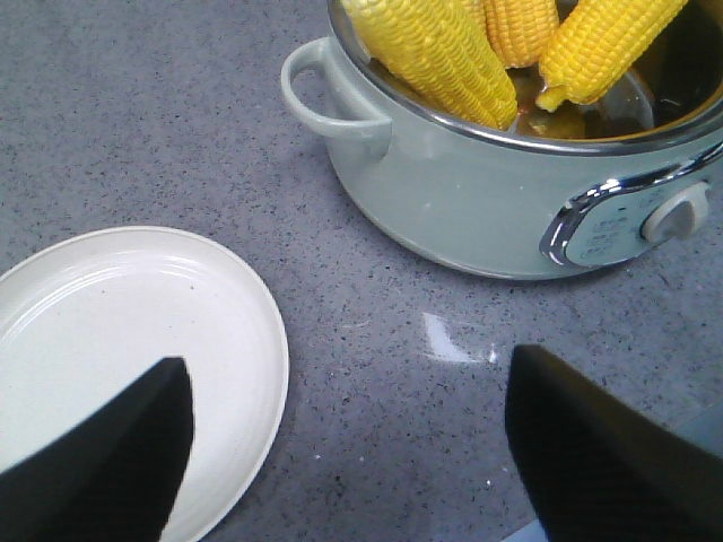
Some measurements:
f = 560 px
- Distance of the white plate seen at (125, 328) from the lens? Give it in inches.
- It's 13.1 in away.
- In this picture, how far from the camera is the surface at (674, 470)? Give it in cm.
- About 7.3 cm.
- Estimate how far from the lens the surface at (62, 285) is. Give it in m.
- About 0.341 m from the camera.
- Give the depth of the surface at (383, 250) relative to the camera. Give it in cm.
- Looks like 37.4 cm.
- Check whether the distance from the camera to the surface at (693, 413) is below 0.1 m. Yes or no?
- no
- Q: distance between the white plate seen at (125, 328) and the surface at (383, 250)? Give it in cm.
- Roughly 16.7 cm in a straight line.
